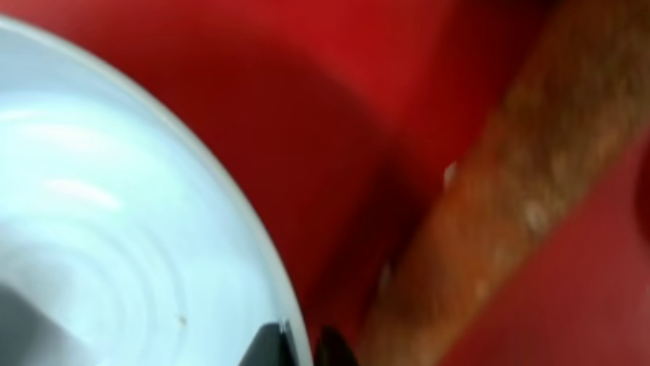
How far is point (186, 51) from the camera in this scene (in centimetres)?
10.8

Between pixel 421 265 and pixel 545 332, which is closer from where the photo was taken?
pixel 421 265

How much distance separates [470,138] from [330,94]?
33mm

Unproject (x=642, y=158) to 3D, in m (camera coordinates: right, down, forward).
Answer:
(0.074, -0.006, 0.125)

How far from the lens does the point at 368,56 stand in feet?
0.370

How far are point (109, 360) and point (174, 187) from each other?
41mm

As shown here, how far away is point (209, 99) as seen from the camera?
0.111 m

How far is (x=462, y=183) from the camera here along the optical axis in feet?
0.351

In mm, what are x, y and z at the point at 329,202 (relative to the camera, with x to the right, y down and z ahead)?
(1, 4, 119)

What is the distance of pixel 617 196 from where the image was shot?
127 mm

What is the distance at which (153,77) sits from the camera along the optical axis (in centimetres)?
10.8

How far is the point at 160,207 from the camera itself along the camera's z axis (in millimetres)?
105

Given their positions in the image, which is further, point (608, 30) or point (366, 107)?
point (366, 107)

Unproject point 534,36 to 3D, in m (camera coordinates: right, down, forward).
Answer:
(0.045, -0.032, 0.116)

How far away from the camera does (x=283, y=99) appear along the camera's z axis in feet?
0.369

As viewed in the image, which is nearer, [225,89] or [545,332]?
[225,89]

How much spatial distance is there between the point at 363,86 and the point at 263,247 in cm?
4.0

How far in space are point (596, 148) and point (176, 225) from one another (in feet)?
0.265

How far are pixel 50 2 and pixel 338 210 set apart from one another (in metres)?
0.074

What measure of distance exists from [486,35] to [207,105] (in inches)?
2.43

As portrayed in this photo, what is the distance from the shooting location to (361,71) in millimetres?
113
